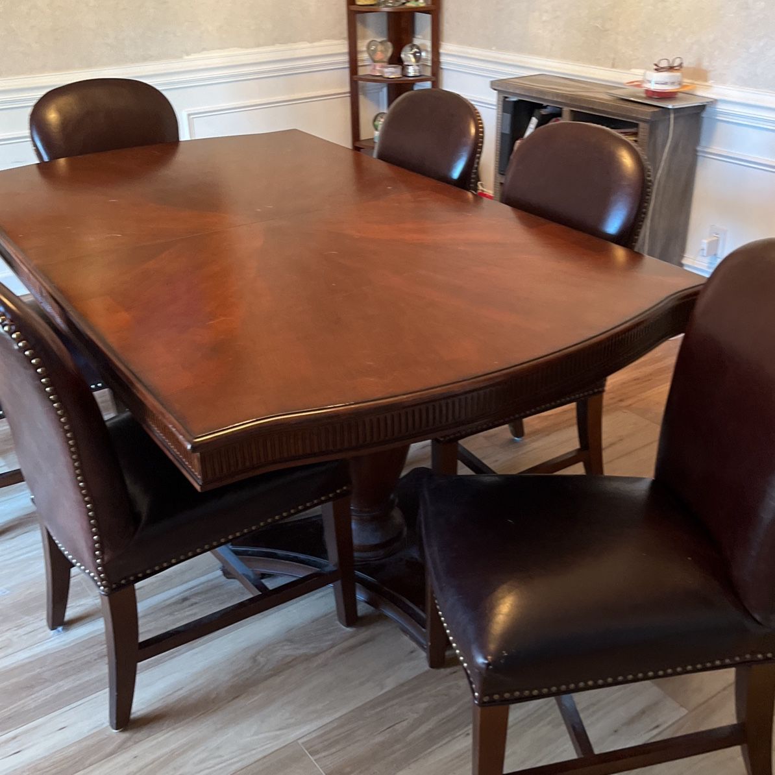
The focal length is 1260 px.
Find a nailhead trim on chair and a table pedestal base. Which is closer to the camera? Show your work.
Nailhead trim on chair: at (231, 538), depth ≈ 246.1 cm
Table pedestal base: at (371, 574), depth ≈ 283.2 cm
Compare the depths: 246.1 < 283.2
Closer to the camera: nailhead trim on chair
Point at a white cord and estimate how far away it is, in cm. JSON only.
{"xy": [657, 183], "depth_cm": 402.4}
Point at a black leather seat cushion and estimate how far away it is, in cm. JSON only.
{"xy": [203, 511], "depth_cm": 240.6}
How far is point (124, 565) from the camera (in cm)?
236.5
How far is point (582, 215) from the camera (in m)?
2.861
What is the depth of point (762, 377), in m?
2.140
